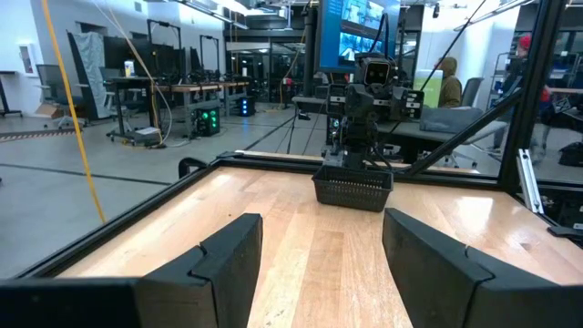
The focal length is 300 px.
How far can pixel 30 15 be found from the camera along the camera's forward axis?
4.547 metres

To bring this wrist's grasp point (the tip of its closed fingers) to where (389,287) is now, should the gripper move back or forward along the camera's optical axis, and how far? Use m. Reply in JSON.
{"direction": "forward", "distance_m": 0.257}

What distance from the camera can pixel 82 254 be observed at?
15.90 inches

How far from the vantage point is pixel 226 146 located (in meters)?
4.058

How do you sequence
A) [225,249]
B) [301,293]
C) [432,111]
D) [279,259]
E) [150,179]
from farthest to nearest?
[150,179], [432,111], [279,259], [301,293], [225,249]

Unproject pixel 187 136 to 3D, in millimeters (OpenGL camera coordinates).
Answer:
(-1683, 487, -4649)

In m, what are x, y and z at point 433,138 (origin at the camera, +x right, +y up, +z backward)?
(0.458, 0.092, -0.967)

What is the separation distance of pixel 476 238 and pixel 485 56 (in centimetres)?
466.8

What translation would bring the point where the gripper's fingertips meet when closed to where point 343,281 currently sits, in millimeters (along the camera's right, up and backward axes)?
(54, -127, -265)

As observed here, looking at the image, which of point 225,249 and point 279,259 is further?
point 279,259

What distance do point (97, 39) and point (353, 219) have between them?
18.322ft

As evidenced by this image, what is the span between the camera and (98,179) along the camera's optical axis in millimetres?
2872

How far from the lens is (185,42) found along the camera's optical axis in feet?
16.823

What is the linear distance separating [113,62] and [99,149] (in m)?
1.184

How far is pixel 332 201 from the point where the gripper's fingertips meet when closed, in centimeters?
47.3

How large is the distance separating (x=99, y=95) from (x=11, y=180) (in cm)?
251.3

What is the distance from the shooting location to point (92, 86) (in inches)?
188.78

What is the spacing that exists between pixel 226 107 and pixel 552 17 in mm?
5284

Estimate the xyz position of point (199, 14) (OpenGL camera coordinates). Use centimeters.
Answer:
(-164.2, 267.2, -512.1)

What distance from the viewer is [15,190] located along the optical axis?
102.52 inches

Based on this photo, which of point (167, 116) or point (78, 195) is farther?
point (167, 116)

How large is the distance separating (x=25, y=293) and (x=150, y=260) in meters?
0.419

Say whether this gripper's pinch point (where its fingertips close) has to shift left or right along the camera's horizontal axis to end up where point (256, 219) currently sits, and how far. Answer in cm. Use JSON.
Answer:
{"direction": "left", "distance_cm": 2.2}

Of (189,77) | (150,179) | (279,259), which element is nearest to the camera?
(279,259)

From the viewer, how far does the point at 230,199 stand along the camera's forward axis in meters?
0.605

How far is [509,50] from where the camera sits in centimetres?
405.6
